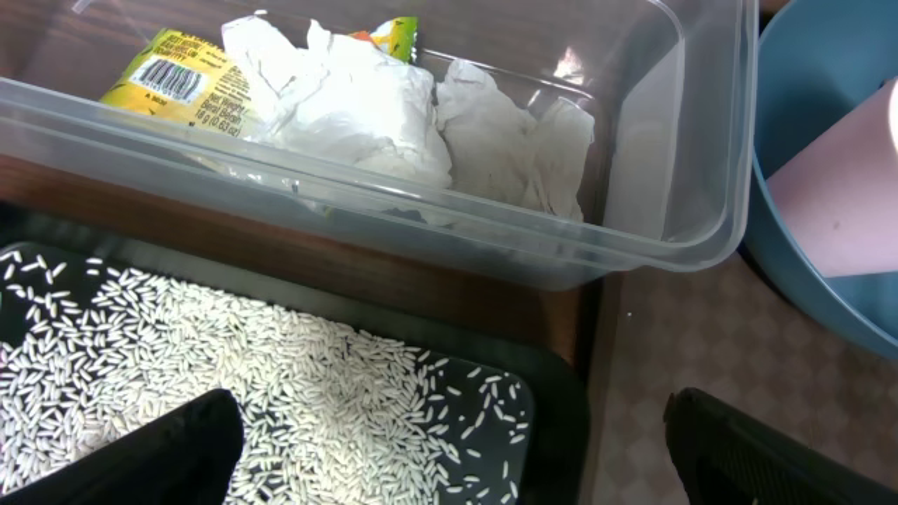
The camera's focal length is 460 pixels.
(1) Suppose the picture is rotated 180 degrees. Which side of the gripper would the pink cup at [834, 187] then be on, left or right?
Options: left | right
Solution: left
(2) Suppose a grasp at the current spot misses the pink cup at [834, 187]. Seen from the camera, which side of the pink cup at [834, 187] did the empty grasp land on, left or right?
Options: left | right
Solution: left
